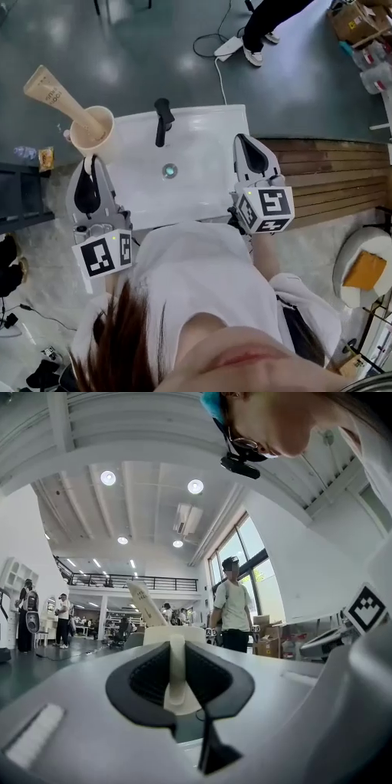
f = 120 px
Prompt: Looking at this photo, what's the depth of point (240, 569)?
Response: 4.18m

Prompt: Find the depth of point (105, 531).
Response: 5.27m

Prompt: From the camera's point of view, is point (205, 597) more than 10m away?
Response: no

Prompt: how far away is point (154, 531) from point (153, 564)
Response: 2.03m

